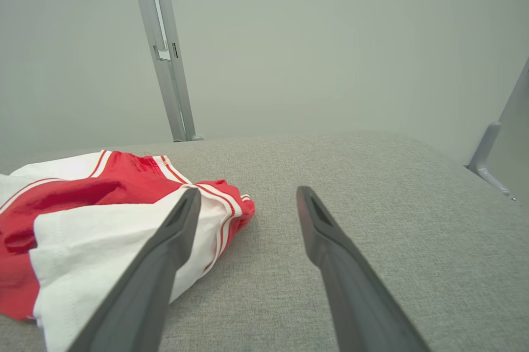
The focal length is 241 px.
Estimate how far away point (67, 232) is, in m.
0.158
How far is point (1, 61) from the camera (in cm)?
62.6
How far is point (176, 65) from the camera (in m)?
0.655
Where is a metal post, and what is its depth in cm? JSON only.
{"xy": [171, 73], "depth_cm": 66.4}
